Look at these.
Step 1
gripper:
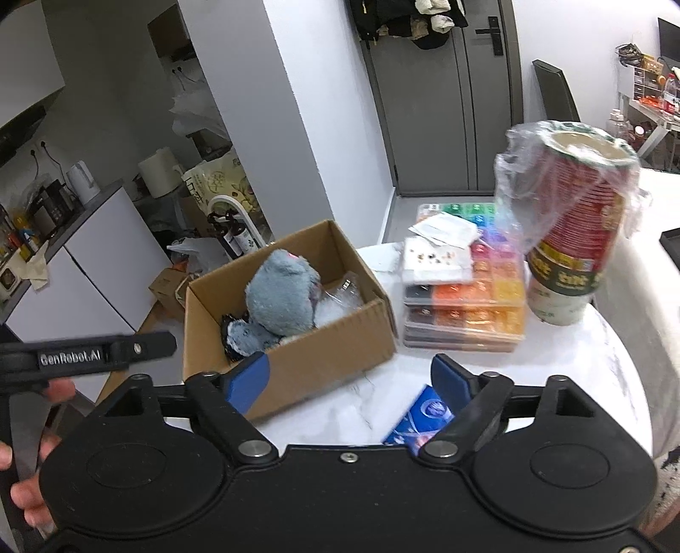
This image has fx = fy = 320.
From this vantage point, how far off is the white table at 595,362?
around 263 mm

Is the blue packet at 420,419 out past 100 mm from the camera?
yes

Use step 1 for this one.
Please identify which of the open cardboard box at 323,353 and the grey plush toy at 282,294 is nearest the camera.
the open cardboard box

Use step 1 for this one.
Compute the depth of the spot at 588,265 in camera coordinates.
around 243 mm

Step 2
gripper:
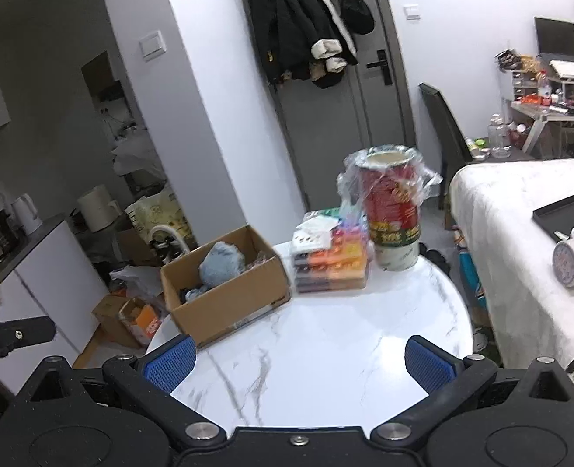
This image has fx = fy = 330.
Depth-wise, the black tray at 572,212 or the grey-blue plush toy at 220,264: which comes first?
the grey-blue plush toy

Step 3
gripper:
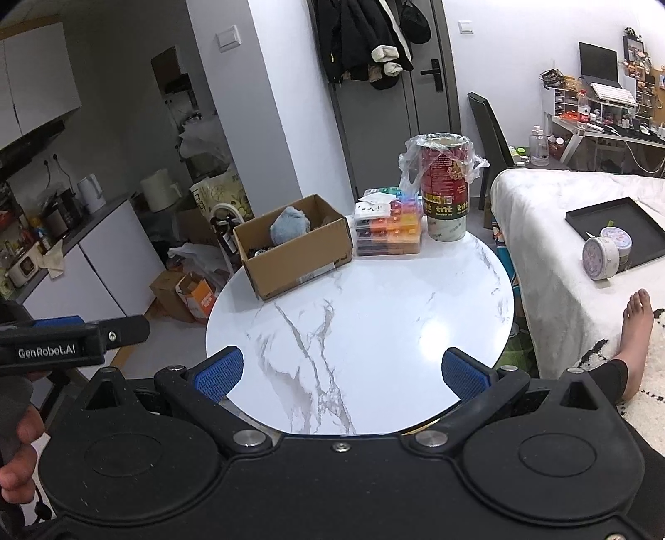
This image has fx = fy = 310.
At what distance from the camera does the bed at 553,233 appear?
around 935 mm

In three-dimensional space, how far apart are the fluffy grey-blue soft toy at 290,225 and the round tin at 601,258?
around 889 mm

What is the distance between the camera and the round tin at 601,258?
around 690 mm

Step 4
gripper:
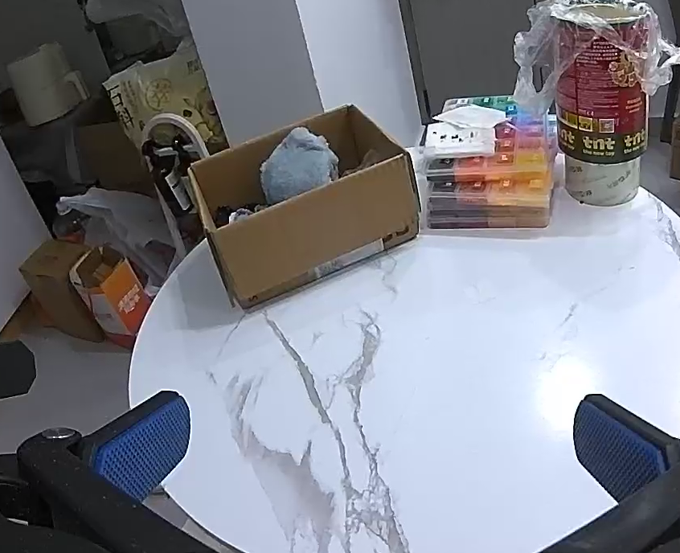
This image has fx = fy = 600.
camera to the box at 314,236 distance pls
around 566 mm

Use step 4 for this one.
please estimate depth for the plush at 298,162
around 623 mm

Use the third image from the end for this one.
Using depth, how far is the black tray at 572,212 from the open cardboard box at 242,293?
around 1182 mm

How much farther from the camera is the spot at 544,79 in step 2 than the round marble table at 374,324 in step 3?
633 mm

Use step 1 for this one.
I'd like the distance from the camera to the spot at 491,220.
around 383 mm

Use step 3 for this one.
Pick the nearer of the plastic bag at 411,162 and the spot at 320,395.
the spot at 320,395

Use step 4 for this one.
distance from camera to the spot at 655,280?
around 492 mm

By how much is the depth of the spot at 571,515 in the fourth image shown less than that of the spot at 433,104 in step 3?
1333 mm

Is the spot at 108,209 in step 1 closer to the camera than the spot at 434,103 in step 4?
yes

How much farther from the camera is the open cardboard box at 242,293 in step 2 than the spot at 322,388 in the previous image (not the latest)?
117 mm

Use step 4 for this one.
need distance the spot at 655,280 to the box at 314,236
around 321 mm

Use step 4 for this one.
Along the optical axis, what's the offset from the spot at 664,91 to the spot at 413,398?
around -1376 mm

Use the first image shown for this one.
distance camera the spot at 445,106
around 1443 mm

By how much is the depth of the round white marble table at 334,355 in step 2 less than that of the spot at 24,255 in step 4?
1428 mm

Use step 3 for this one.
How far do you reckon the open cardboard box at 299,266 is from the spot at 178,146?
around 2022 mm

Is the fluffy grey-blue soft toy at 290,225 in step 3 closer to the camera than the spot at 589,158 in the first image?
no

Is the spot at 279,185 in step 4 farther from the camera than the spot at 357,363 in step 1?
yes

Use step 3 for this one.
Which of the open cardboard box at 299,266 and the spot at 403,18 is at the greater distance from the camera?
the spot at 403,18

